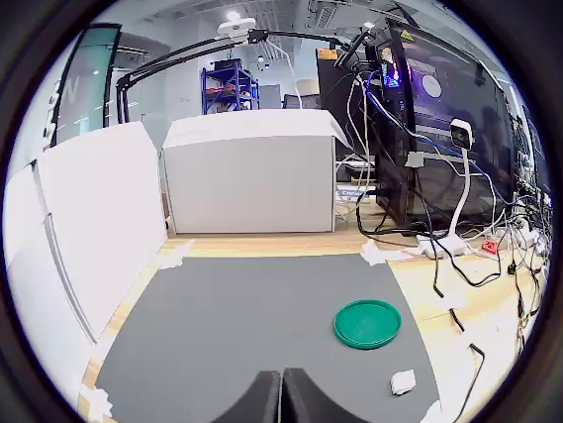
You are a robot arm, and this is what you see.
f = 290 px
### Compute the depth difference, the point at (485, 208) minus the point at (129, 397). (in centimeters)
32.9 cm

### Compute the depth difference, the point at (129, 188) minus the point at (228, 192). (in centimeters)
-13.2 cm

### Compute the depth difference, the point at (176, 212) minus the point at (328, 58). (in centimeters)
-10.9 cm

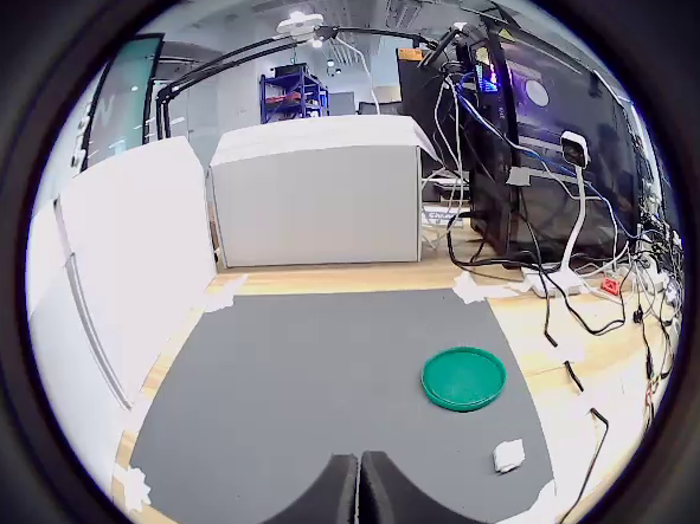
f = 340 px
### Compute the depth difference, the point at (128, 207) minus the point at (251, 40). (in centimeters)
-318.1 cm

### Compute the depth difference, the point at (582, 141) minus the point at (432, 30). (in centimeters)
-307.5 cm

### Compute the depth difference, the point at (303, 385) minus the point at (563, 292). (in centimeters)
-8.8 cm

